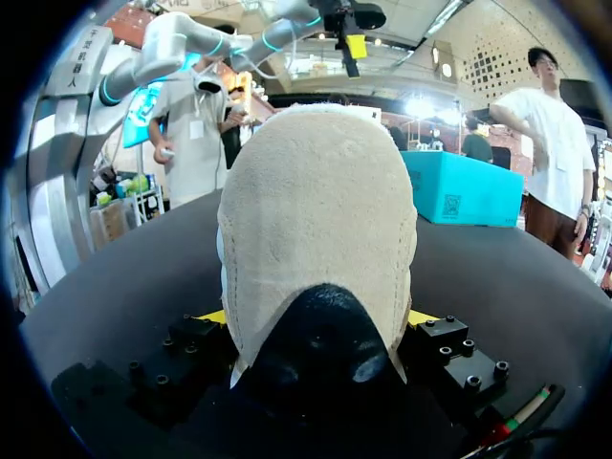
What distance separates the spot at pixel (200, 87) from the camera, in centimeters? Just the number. 68.6
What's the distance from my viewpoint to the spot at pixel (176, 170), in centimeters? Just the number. 72.6
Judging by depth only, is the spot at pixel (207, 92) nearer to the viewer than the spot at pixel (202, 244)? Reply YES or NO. NO
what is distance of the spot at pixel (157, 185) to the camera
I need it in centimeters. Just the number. 157.6
